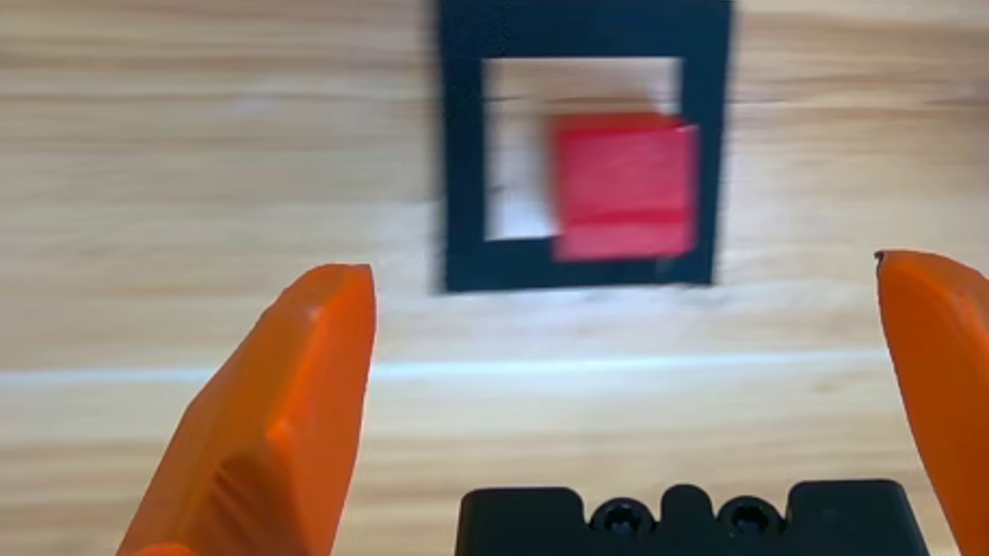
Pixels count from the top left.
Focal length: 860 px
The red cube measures 5 cm across.
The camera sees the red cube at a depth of 28 cm.
